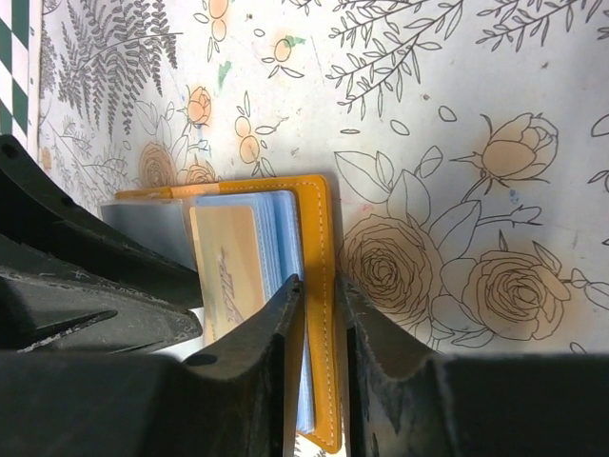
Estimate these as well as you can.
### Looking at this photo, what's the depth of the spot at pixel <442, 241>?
About 12.3 centimeters.

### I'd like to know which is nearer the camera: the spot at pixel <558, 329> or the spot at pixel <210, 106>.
That would be the spot at pixel <558, 329>.

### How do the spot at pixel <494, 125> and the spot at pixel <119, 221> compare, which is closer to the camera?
I'd say the spot at pixel <494, 125>.

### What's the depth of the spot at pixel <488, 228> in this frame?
The camera is 11.3 centimeters from the spot at pixel <488, 228>.

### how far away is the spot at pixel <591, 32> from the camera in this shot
9.0 centimeters, roughly.

